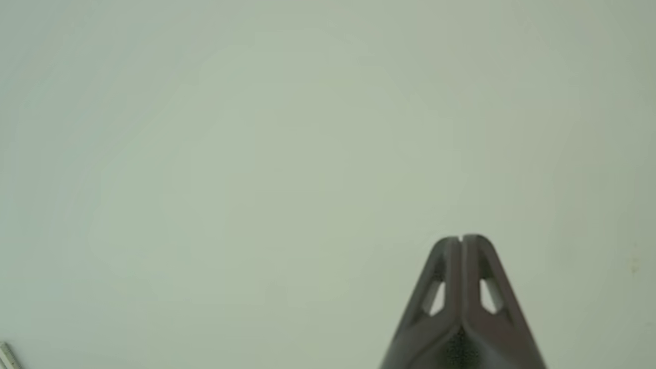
What's the depth of point [293, 106] in this frame? A rough figure will do. Tell me briefly.
=> Roughly 64 cm.
What distance is there between point [204, 327] and point [259, 225]? A rough figure will do. Tell me briefly.
=> 21 cm
Check whether the distance from the camera to point [172, 173] exceeds 100 cm. (yes/no)
=> no
Find the real distance, not the image one, between point [293, 106] and point [625, 30]. A rough figure will do. Tell me briefly.
=> Somewhere around 41 cm.
How far into the scene is point [388, 182], counting from the camera? A rough figure will do. Tell me briefly.
=> Approximately 66 cm.
Depth of point [647, 252] from the viewer? A rough figure will do. Answer in a sentence.
=> It's about 64 cm away.
What depth does the camera see point [259, 225] at? A rough figure will do. Answer in a sentence.
=> The depth is 72 cm.
